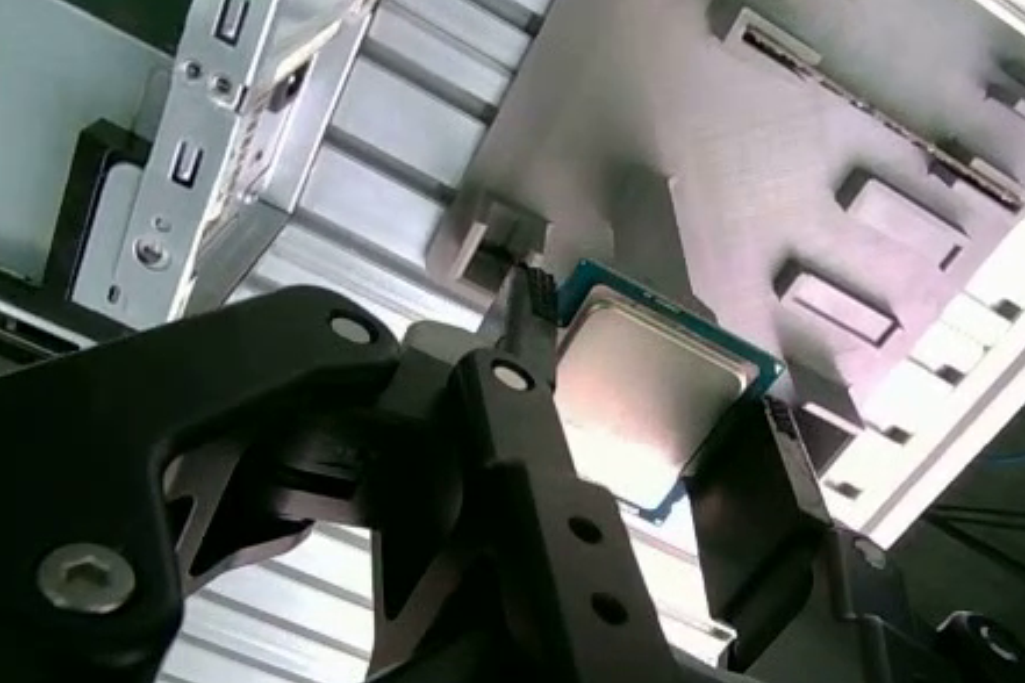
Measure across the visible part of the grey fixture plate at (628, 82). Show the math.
True size ≈ 21.4 cm
Opposite edges: (538, 37), (980, 264)
Apparent size = √((980 − 538)² + (264 − 37)²) = 497 px
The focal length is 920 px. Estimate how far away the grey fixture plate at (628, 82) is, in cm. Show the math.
Distance from the camera = focal length × true size ÷ apparent size = 920 × 21.4 ÷ 497 = 39.6 cm
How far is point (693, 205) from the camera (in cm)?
39.6
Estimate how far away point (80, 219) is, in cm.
23.1
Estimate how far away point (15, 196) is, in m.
0.240
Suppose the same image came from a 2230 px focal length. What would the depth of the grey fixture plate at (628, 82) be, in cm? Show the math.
Distance from the camera = focal length × true size ÷ apparent size = 2230 × 21.4 ÷ 497 = 96.0 cm
